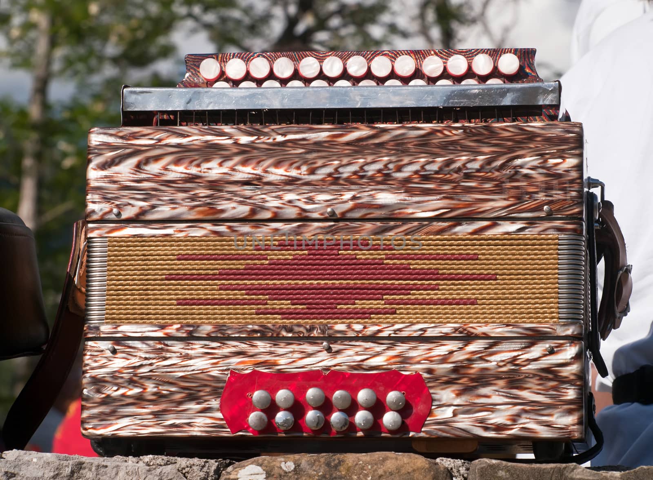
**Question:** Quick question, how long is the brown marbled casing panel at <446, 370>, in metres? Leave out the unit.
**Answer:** 0.301

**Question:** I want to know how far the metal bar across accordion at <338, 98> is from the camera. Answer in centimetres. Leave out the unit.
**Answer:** 71.9

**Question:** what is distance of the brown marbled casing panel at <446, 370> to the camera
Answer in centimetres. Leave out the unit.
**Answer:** 68.4

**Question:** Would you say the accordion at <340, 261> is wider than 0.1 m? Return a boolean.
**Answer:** true

